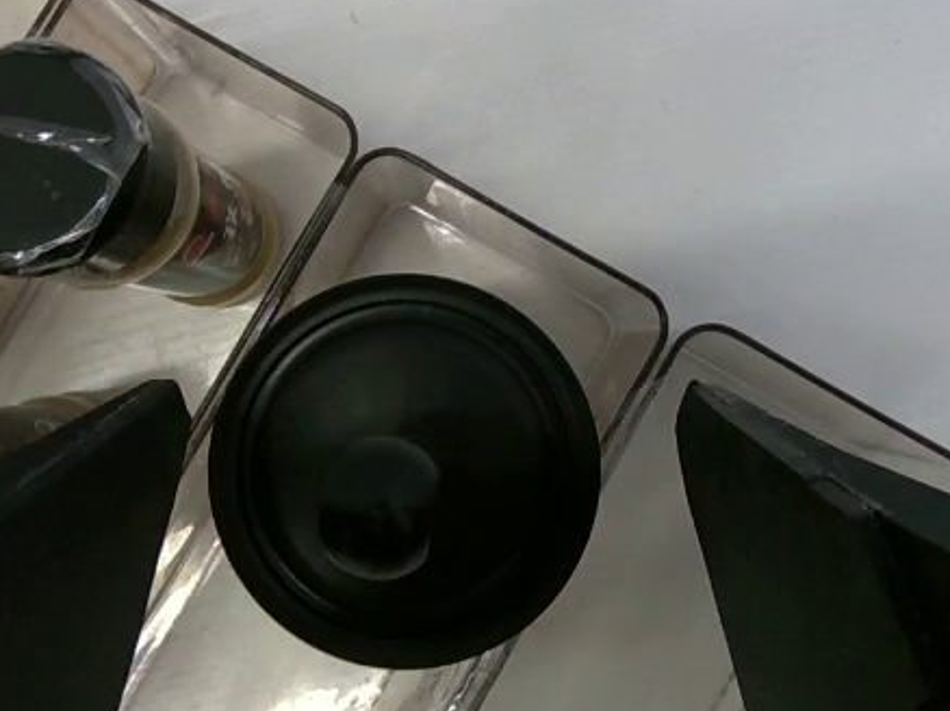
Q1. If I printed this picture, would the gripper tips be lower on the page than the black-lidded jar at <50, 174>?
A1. Yes.

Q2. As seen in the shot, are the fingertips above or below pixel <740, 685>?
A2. Above.

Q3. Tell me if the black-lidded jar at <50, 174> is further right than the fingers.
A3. No

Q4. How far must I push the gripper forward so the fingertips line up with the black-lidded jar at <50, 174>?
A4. About 0.9 inches.

